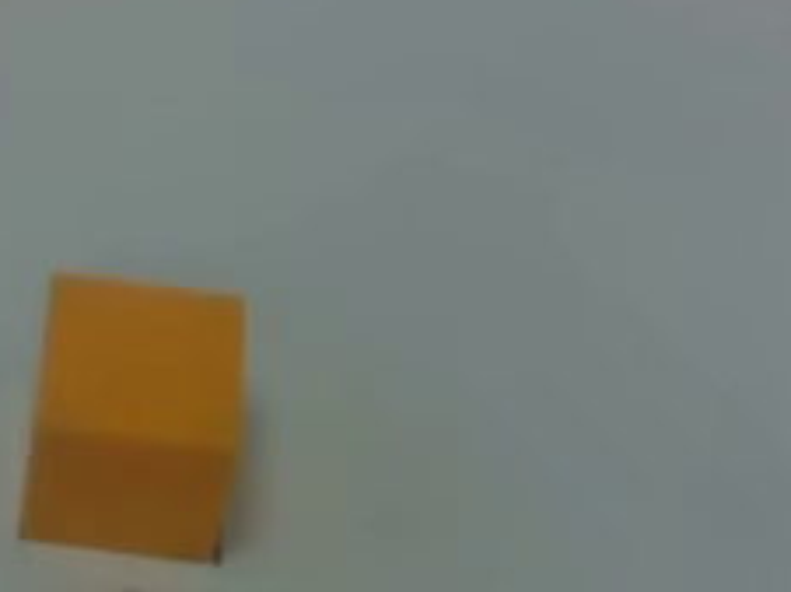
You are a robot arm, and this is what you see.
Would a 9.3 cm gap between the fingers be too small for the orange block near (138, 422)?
nope

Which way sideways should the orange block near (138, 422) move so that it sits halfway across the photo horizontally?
right

